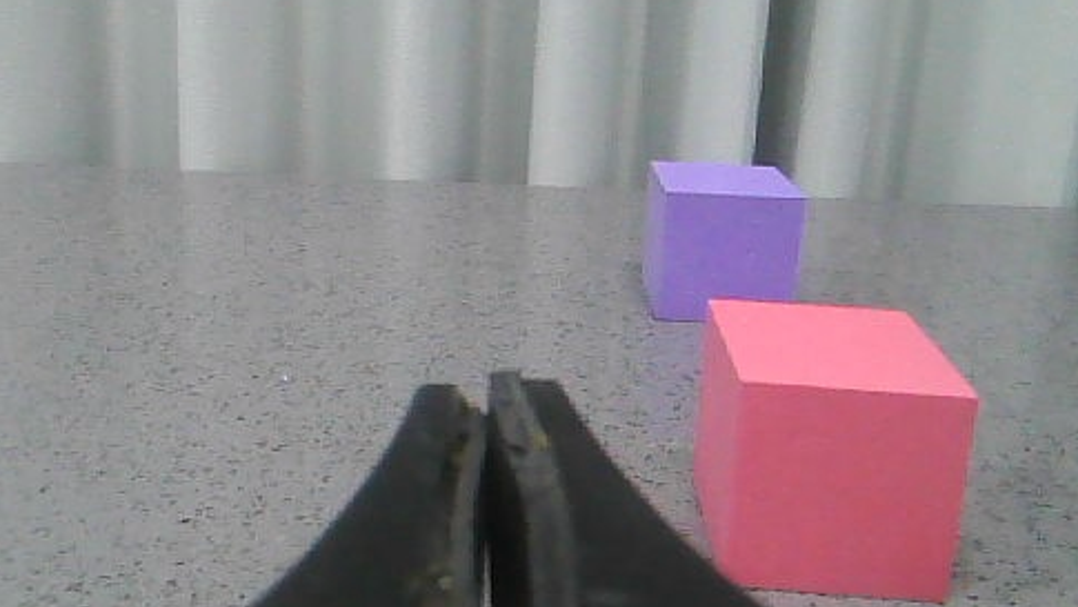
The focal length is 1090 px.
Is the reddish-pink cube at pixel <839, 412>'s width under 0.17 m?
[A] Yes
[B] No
[A] Yes
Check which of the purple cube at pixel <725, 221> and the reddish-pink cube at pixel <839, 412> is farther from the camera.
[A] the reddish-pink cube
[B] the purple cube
[B] the purple cube
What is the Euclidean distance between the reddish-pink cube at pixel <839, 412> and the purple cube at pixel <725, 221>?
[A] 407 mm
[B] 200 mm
[B] 200 mm
